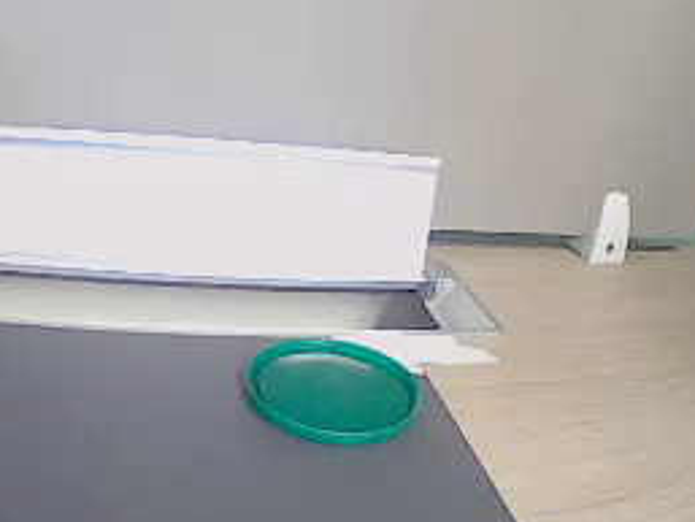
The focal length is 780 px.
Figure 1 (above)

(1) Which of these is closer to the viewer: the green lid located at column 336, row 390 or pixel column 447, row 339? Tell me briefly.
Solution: It's the green lid located at column 336, row 390.
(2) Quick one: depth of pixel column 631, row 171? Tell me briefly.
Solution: Roughly 59.8 cm.
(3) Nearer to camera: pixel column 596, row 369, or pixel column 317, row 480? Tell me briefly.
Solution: Pixel column 317, row 480 is closest.
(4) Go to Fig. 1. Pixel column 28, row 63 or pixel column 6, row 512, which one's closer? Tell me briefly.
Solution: Closer: pixel column 6, row 512
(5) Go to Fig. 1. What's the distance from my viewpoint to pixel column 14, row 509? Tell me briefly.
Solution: I'd say 25.3 cm.
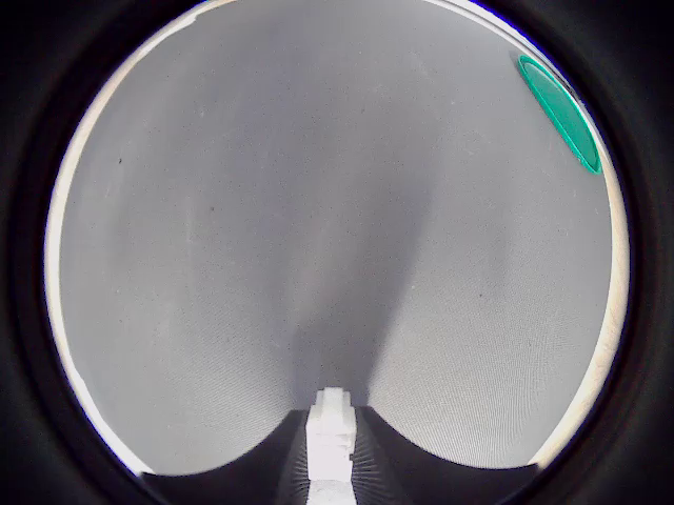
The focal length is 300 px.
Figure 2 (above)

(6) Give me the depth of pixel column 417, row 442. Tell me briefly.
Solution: 8.1 cm, roughly.
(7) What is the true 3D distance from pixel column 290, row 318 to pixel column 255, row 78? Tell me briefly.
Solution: About 8.5 cm apart.
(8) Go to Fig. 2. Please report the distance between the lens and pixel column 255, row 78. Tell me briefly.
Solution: That's 8.2 cm.
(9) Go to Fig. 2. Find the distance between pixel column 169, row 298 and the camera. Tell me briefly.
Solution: That's 8.3 cm.
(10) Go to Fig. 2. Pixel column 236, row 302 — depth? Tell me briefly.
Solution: 8.2 cm, roughly.
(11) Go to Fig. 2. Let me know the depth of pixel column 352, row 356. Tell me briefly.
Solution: 8.1 cm from the camera.
